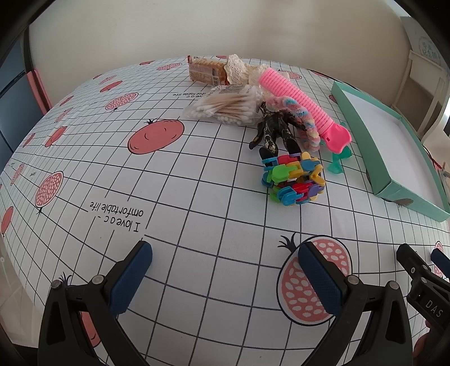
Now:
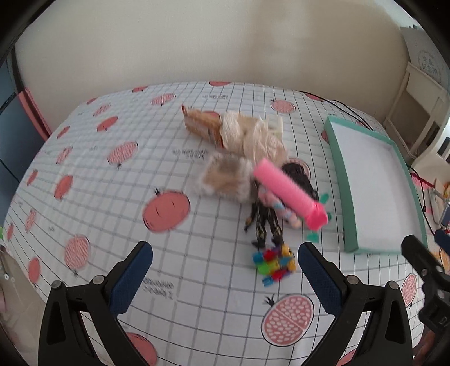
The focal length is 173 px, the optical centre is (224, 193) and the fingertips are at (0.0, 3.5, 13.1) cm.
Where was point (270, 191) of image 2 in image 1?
[280, 94]
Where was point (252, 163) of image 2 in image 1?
[257, 89]
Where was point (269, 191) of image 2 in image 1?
[279, 94]
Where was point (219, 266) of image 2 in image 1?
[213, 187]
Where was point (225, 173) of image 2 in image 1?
[227, 92]
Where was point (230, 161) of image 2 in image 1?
[233, 87]
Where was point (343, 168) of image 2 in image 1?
[358, 118]
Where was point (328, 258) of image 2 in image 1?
[357, 196]
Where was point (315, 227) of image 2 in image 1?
[337, 147]
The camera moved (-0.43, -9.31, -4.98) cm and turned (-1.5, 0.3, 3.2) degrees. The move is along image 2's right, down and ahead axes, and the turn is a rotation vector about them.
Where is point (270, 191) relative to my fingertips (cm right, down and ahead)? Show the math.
Match in image 1: (280, 94)
Lens distortion: too large to triangulate
Depth by eye ≈ 18.3 cm
Right of the camera = (x - centre x) · depth / focal length = (270 - 224) · 18.3 / 173 = 4.9 cm
Down from the camera = (y - centre y) · depth / focal length = (191 - 193) · 18.3 / 173 = -0.2 cm
Offset = (right, down, depth) - fingertips = (4.9, -0.2, 18.3) - (0.0, 3.5, 13.1) = (4.9, -3.7, 5.2) cm
If I closed now, would that point be between the fingertips? no
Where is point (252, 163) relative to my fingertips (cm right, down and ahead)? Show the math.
Match in image 1: (257, 89)
Lens distortion: too large to triangulate
Depth by eye ≈ 22.8 cm
Right of the camera = (x - centre x) · depth / focal length = (252 - 224) · 22.8 / 173 = 3.7 cm
Down from the camera = (y - centre y) · depth / focal length = (163 - 193) · 22.8 / 173 = -4.0 cm
Offset = (right, down, depth) - fingertips = (3.7, -4.0, 22.8) - (0.0, 3.5, 13.1) = (3.7, -7.5, 9.7) cm
If I closed now, would that point be between the fingertips? no
